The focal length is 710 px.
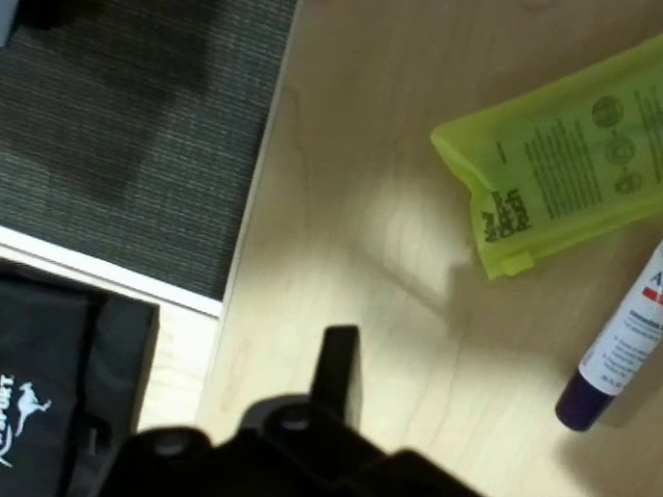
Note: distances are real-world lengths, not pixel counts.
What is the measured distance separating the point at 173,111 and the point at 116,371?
0.745 m

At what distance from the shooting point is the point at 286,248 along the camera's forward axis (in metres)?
0.273

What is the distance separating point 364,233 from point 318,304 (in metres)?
0.035

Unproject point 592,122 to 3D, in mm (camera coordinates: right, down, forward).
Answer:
(84, -41, 222)

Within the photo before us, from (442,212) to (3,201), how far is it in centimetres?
104.3

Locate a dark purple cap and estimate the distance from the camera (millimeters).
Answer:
[584,404], 261 millimeters

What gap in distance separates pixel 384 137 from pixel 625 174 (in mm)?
85

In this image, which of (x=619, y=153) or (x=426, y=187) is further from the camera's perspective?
(x=426, y=187)

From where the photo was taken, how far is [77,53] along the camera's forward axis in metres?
1.059

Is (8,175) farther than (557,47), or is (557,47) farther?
(8,175)

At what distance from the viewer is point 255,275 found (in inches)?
10.98

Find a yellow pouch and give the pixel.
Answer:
[588, 147]

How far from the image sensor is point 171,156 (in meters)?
1.097

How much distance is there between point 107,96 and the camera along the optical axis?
1076 mm

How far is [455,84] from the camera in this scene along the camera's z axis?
244 millimetres

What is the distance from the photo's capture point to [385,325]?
0.279 meters

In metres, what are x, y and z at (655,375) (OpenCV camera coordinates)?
(0.131, 0.051, 0.271)

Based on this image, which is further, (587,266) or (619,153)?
(587,266)

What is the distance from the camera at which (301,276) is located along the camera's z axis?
27.7 cm
